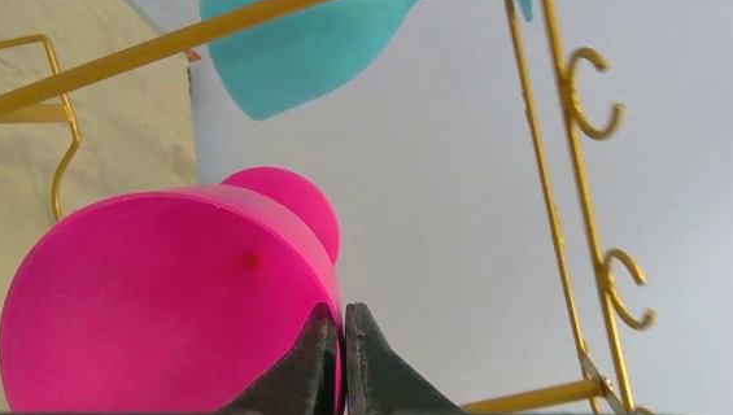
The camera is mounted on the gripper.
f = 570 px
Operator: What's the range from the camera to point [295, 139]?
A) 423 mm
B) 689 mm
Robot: B
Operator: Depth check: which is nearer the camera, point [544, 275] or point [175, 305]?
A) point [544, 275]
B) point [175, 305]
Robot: B
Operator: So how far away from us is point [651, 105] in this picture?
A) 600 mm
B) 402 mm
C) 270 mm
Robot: A
